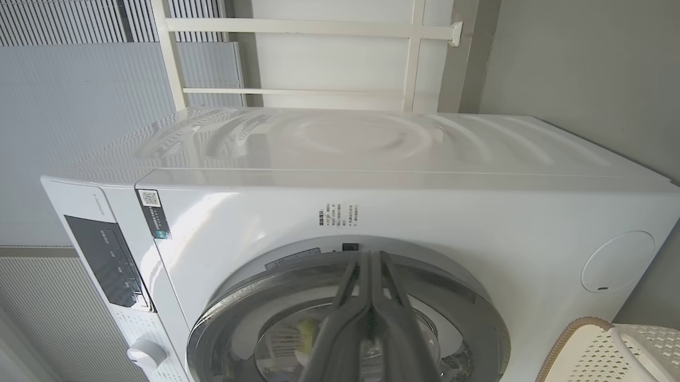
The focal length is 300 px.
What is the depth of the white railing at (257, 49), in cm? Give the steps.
Actual span ≈ 75.4 cm
Endpoints: (161, 49), (419, 49)
Span in the image = 419 − 161 = 258 px
Distance = focal length × actual span ÷ span in the image = 300 × 75.4 ÷ 258 = 87.7 cm
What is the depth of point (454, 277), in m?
0.343
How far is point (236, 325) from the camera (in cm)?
38.3
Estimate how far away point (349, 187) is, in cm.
33.6
